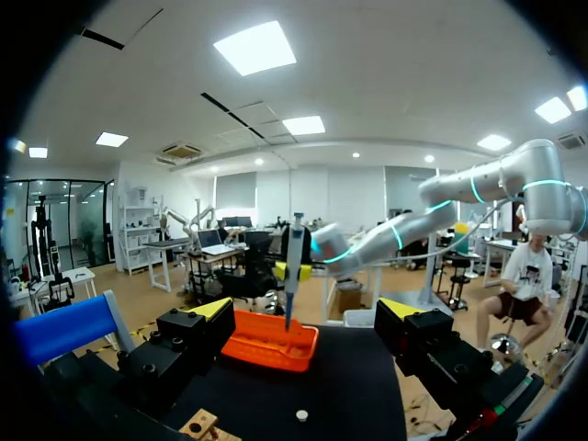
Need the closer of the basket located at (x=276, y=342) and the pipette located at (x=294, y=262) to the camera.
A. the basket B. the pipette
B
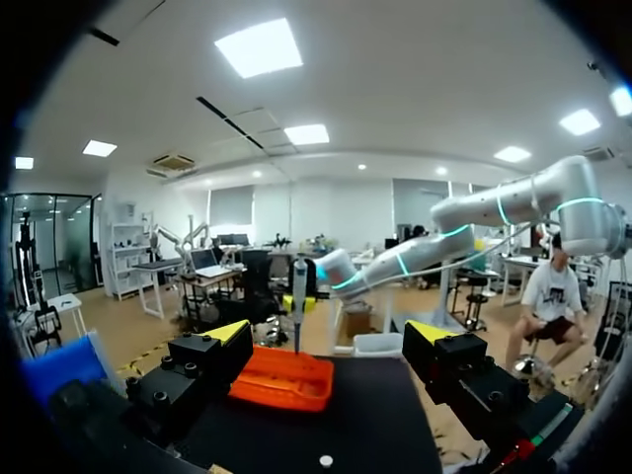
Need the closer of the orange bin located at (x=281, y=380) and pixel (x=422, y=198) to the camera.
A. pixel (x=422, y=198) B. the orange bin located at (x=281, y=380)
B
